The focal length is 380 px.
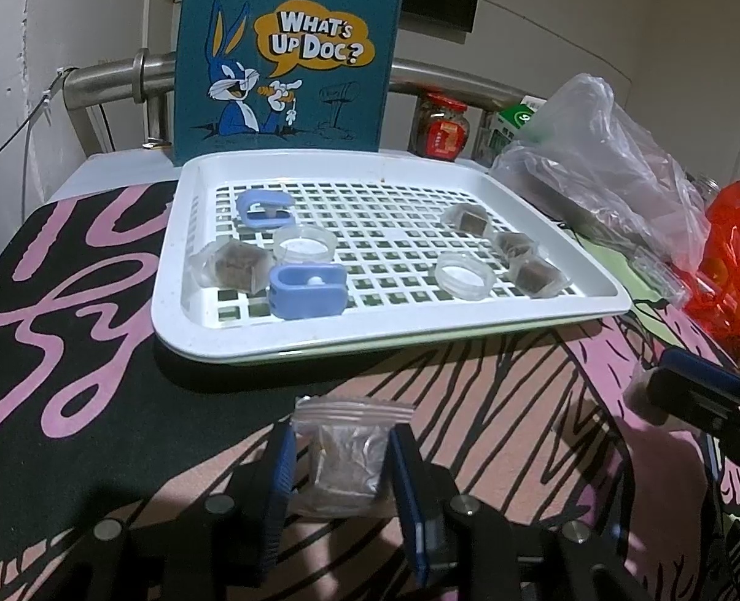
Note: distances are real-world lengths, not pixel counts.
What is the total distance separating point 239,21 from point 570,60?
6.894 feet

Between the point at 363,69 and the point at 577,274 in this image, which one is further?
the point at 363,69

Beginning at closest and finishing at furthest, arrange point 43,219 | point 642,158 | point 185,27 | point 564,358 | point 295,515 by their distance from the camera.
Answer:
1. point 295,515
2. point 564,358
3. point 43,219
4. point 185,27
5. point 642,158

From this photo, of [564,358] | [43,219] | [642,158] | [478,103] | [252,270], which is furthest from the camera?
[478,103]

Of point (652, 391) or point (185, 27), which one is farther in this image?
point (185, 27)

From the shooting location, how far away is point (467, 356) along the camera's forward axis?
21.0 cm

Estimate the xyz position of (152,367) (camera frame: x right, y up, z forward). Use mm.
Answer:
(-107, -31, 161)

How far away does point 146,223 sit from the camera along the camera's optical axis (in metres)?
0.266

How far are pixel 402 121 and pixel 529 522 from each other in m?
1.707

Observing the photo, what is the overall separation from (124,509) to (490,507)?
0.129 m

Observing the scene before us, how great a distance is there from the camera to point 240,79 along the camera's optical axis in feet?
1.206

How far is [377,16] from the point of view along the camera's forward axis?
0.364 metres

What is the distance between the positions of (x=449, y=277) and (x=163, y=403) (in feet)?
0.580

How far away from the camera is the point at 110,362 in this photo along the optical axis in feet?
0.514

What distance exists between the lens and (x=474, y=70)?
5.078 ft

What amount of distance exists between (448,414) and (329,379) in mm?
61

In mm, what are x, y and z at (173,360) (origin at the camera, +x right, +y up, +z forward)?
(-97, -29, 168)

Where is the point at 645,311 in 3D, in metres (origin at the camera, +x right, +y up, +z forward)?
(0.279, -0.004, 0.307)

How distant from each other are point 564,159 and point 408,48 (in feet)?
4.457

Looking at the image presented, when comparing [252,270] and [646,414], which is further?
[252,270]

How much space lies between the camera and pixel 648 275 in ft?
1.175

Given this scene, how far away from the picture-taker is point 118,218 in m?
0.266

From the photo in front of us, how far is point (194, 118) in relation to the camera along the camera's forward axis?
36.9 cm
